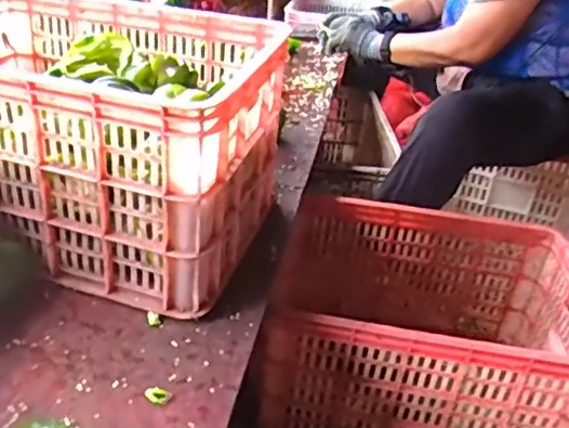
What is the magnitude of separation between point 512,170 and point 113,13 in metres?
0.956

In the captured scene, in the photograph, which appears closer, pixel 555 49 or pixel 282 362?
pixel 282 362

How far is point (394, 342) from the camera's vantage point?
35.22 inches

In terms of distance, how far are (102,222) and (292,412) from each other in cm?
46.6

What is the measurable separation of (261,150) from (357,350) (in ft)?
1.049

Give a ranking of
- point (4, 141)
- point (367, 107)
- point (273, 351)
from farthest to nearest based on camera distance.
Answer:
point (367, 107), point (273, 351), point (4, 141)

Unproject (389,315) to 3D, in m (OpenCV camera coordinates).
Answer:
(0.209, 0.204, 1.287)

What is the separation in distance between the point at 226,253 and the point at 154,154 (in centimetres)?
20.2

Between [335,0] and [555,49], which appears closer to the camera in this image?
[555,49]

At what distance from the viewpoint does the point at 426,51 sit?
1.327m

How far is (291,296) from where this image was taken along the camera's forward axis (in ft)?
4.088

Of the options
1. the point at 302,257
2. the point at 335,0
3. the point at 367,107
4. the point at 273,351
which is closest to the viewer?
the point at 273,351

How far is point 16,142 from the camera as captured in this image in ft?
2.274

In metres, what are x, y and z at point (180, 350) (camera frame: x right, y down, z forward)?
(-0.122, 0.158, 0.716)

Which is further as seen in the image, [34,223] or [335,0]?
[335,0]

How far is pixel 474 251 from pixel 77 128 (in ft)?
2.580

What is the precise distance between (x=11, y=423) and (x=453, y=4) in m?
1.266

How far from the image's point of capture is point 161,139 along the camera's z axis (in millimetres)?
633

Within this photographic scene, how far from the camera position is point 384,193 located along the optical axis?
1279mm

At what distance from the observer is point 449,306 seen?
1265mm

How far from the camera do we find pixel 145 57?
36.50 inches

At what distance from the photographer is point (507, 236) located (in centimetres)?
113.9

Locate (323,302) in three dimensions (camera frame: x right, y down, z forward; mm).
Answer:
(76, 176, 1260)
